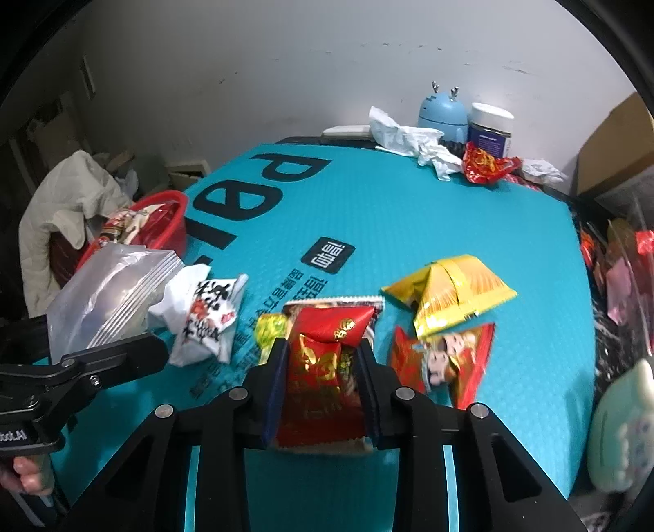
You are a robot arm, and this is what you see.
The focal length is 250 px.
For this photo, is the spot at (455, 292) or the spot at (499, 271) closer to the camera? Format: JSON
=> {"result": "spot at (455, 292)"}
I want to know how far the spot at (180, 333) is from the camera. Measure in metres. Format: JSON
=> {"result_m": 0.157}
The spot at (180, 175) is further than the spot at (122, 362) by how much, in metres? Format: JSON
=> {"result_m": 0.825}
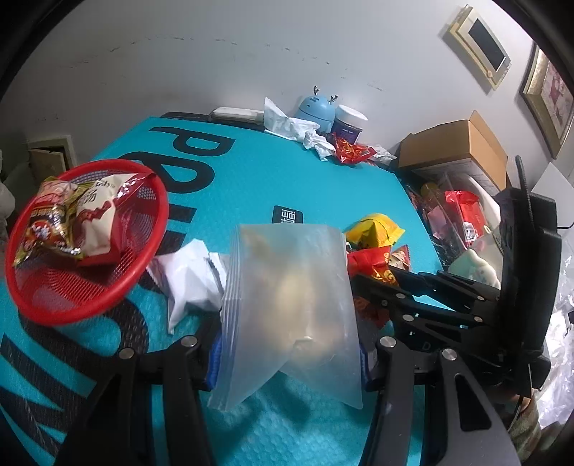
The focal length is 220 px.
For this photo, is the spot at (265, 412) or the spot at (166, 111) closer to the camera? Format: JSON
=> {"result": "spot at (265, 412)"}
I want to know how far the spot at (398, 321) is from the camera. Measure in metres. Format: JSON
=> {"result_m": 0.112}
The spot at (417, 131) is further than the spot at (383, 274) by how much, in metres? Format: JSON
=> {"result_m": 0.289}
